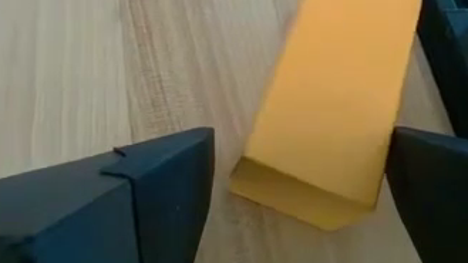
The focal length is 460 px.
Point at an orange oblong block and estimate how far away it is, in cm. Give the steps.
Pixel: (310, 168)
Edge pixels: (275, 69), (394, 117)
Span in pixels = √((394 − 275)² + (117 − 69)²) = 128 px
True span ≈ 3.2 cm
Depth = focal length × true span ÷ span in pixels = 460 × 3.2 ÷ 128 = 11.5 cm
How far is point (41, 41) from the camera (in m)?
0.138
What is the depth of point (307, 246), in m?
0.132
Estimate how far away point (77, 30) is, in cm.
14.2
